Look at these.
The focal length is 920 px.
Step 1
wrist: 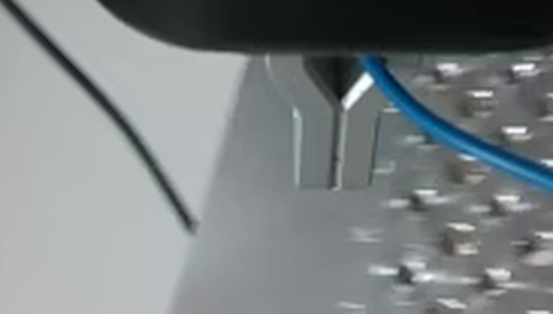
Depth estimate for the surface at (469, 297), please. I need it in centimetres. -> 21.9cm
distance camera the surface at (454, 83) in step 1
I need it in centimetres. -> 25.2cm
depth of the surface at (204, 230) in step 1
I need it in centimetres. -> 25.4cm
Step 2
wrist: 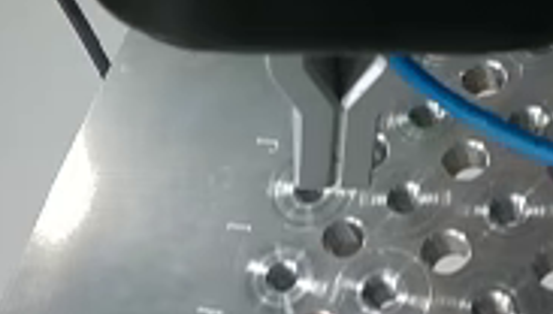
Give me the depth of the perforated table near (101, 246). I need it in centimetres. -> 19.9cm
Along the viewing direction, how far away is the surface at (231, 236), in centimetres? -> 19.0cm
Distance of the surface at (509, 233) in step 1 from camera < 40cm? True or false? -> true
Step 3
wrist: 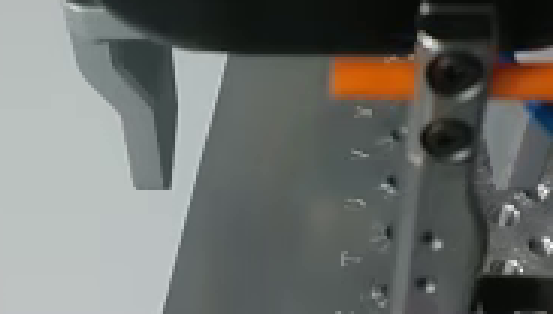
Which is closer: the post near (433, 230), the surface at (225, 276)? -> the post near (433, 230)
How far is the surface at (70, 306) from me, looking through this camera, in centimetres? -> 97.0cm
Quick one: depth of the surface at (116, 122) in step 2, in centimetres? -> 21.7cm
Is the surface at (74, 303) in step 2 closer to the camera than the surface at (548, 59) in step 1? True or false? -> true
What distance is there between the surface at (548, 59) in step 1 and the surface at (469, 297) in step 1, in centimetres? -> 7.1cm
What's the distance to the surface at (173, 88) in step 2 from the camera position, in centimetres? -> 21.7cm
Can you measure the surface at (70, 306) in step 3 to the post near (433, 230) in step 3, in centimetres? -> 93.0cm
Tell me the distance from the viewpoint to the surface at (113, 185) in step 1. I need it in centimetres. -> 100.0cm
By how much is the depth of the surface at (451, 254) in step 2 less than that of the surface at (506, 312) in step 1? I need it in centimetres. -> 4.2cm
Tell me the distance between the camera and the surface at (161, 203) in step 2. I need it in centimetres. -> 20.0cm
